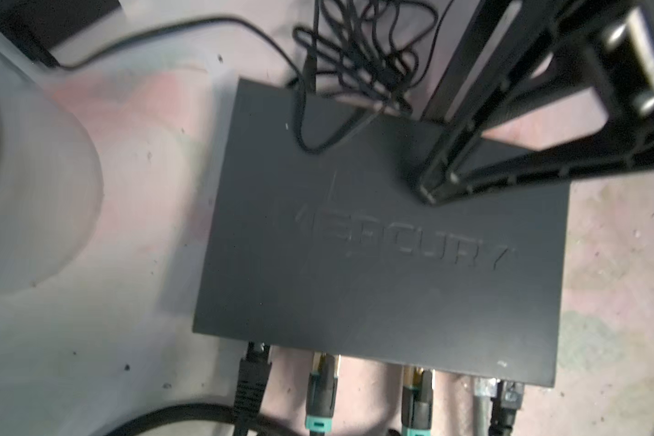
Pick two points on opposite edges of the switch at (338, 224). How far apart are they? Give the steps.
Actual size: about 15.7 cm
Edge pixels: (215, 205), (563, 261)
Apparent size = sqrt((563 - 215)^2 + (261 - 205)^2) = 352 px
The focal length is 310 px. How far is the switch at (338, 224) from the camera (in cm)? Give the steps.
Distance from the camera = focal length * actual size / apparent size = 310 * 15.7 / 352 = 13.8 cm
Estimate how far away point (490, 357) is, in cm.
13.2
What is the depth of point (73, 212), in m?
0.129
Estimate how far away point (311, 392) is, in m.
0.133
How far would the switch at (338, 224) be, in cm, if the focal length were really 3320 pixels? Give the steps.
Distance from the camera = focal length * actual size / apparent size = 3320 * 15.7 / 352 = 148.1 cm
